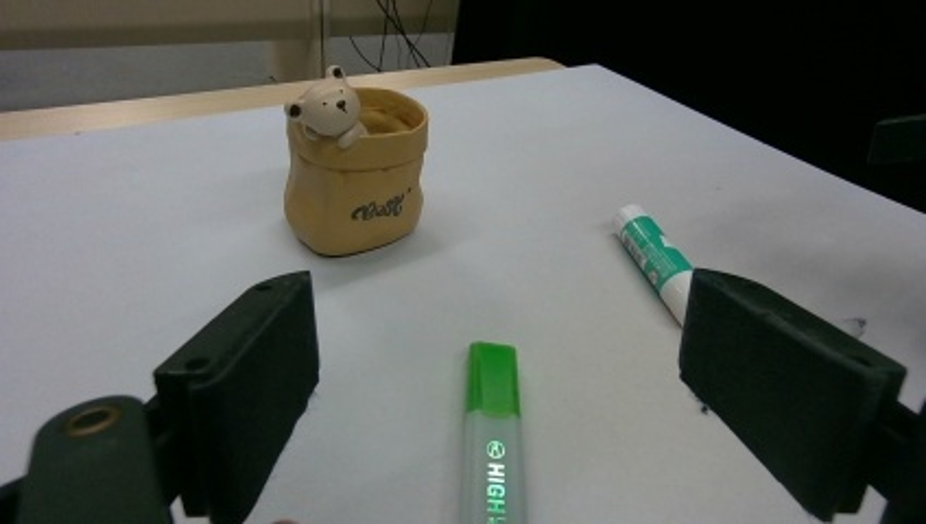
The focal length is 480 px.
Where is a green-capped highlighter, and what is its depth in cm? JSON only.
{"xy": [492, 505], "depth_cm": 17.3}
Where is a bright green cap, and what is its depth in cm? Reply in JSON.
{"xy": [492, 398], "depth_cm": 20.9}
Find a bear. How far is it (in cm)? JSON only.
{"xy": [322, 110], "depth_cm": 22.0}
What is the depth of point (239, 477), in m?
0.068
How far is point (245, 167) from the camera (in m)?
0.342
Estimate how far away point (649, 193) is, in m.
0.403
